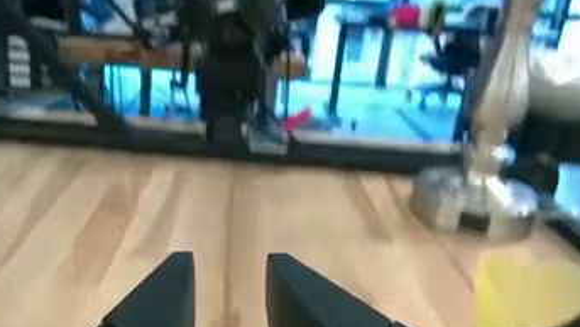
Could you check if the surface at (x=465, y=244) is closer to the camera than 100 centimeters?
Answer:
yes
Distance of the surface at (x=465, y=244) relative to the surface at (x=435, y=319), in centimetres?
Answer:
approx. 15.7 centimeters
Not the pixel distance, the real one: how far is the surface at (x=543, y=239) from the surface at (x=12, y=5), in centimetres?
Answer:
approx. 68.7 centimeters
